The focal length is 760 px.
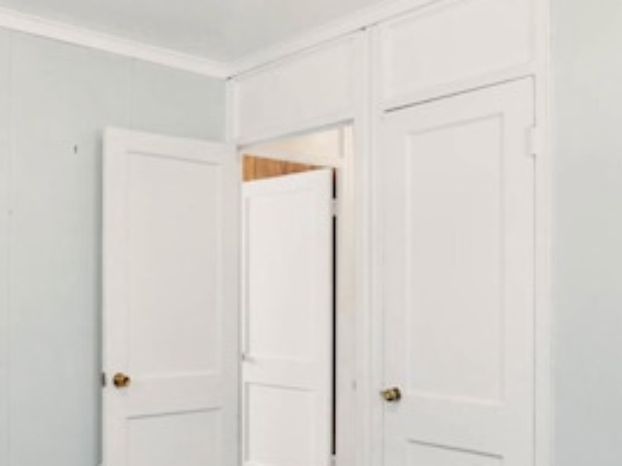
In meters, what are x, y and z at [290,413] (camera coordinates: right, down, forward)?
(-0.14, 1.19, 4.99)

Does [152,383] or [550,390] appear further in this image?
[152,383]

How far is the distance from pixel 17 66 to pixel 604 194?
7.76ft

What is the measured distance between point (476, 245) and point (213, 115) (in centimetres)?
167

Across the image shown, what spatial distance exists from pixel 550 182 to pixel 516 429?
0.87 metres

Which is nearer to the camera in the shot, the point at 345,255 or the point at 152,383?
the point at 152,383

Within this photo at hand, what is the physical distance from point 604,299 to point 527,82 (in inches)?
31.9

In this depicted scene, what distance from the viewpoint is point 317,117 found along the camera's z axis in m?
3.68

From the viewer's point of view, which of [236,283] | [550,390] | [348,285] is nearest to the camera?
[550,390]

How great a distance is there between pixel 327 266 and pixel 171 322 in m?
1.51

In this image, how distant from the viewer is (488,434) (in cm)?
294

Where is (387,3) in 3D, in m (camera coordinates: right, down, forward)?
(0.28, -0.93, 3.42)

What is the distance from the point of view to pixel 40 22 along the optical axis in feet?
11.0

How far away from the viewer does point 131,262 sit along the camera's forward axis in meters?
3.50

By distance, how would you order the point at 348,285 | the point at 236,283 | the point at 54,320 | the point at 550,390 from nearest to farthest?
1. the point at 550,390
2. the point at 54,320
3. the point at 236,283
4. the point at 348,285

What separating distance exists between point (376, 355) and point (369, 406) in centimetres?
22

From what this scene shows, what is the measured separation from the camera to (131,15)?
11.1 ft

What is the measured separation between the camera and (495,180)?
3035 mm

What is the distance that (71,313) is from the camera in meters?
3.38

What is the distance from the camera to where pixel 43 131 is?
3.36 m

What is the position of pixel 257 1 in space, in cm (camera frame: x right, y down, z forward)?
(-25, -95, 335)

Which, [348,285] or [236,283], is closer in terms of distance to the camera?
[236,283]

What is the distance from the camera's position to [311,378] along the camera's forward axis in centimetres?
489
